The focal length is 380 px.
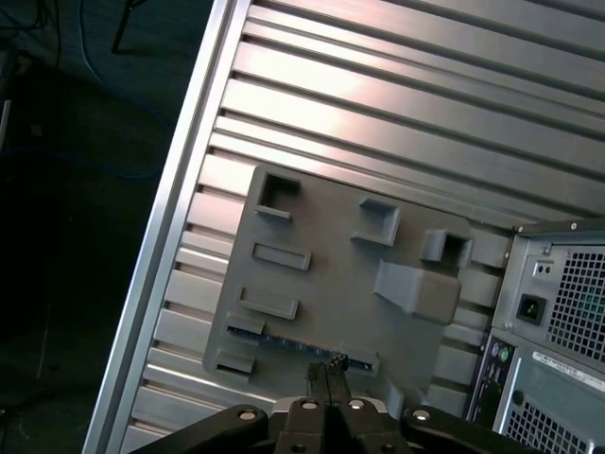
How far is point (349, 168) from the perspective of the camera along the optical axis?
373mm

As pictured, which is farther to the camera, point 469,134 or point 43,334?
point 43,334

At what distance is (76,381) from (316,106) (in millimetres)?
1231

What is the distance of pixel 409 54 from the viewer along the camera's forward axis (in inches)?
14.76

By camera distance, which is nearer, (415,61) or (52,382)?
(415,61)

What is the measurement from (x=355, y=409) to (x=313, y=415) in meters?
0.016

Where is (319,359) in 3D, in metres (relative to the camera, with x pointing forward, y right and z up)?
(0.355, 0.017, -0.121)

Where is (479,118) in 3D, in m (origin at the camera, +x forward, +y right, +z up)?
(0.372, 0.179, 0.114)

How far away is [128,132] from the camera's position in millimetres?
1214

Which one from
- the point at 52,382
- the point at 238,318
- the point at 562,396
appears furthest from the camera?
the point at 52,382

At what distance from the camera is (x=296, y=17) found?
0.378 metres

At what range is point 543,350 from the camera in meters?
0.284

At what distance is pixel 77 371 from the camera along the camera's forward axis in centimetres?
117.0

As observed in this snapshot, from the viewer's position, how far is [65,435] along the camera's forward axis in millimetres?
1167

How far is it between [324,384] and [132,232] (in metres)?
1.179

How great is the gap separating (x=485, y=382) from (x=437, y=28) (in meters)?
0.346

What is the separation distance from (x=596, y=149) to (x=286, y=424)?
0.425 meters

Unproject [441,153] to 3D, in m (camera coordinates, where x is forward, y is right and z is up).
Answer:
(0.372, 0.140, 0.078)

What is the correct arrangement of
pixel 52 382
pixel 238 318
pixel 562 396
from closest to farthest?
pixel 562 396, pixel 238 318, pixel 52 382

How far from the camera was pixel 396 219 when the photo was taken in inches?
12.76

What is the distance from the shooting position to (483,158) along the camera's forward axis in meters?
0.371

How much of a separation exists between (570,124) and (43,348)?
1434 millimetres

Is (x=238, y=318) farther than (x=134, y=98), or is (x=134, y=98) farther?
(x=134, y=98)
